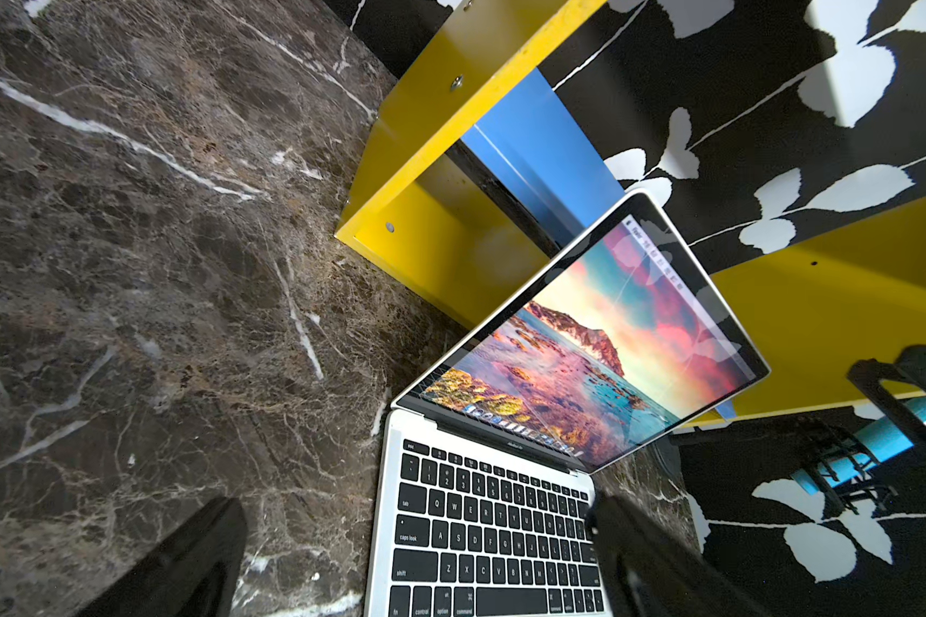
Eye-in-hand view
the keyboard at (492, 539) left-right relation to gripper	right
the laptop lid at (615, 348) depth estimate	271 mm
the laptop lid at (615, 348) left/right from fingers	right: 149 mm
